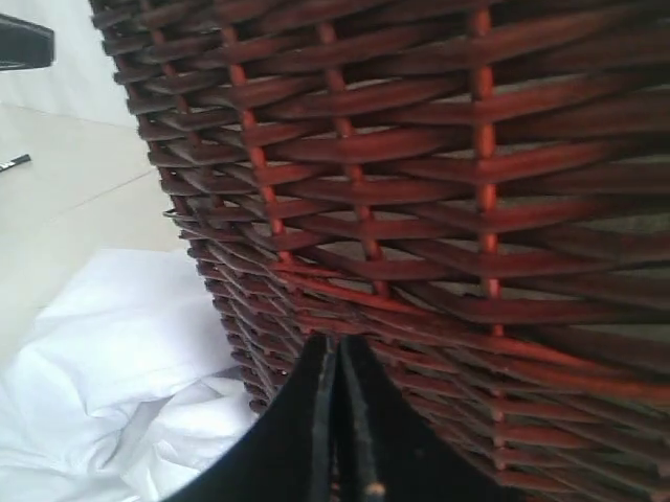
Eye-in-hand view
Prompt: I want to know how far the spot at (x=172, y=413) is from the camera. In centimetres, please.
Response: 36.3 centimetres.

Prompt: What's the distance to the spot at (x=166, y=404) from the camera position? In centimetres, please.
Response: 37.7 centimetres.

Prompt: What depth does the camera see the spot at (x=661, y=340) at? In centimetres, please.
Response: 12.2 centimetres.

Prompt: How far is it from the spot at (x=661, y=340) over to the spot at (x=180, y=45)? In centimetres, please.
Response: 16.9 centimetres.

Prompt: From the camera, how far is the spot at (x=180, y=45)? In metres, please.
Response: 0.182 metres.

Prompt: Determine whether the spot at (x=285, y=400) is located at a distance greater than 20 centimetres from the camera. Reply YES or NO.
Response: NO.

